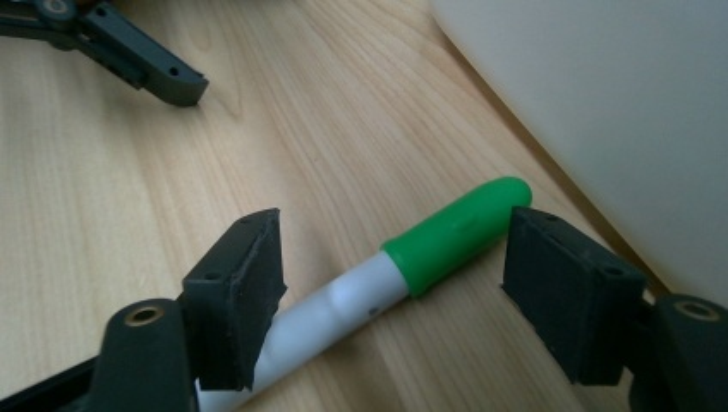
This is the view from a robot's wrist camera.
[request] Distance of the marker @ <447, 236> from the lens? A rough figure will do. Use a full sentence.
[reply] The z-distance from the camera to the marker @ <447, 236> is 4in.
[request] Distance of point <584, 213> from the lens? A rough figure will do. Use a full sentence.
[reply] The z-distance from the camera to point <584, 213> is 5in.
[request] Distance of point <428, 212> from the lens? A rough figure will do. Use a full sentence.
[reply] The z-distance from the camera to point <428, 212> is 5in.
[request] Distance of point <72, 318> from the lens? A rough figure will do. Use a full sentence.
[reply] The z-distance from the camera to point <72, 318> is 5in.
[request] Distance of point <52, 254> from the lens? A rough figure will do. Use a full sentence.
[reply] The z-distance from the camera to point <52, 254> is 5in.
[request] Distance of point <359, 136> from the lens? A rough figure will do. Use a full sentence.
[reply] The z-distance from the camera to point <359, 136> is 6in.
